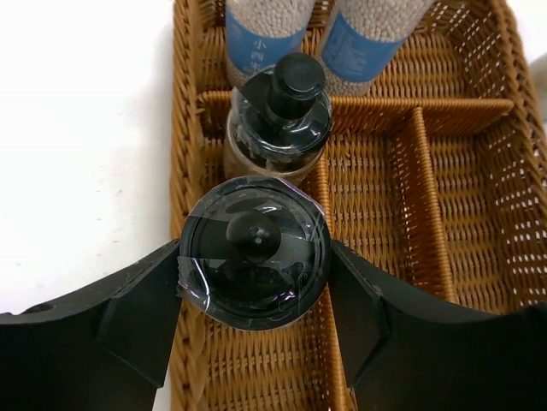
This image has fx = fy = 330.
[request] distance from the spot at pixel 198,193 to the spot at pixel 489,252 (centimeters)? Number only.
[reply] 26
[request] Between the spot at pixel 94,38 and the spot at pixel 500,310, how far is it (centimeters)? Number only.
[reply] 44
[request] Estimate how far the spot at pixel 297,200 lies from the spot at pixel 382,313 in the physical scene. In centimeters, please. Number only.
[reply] 7
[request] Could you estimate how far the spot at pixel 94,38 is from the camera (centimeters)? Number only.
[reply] 31
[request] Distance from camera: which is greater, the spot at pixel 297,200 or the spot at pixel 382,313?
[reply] spot at pixel 297,200
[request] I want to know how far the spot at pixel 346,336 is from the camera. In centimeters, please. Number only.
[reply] 11
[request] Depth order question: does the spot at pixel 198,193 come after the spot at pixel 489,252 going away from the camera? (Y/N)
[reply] N
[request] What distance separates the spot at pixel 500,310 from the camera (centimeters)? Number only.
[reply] 29
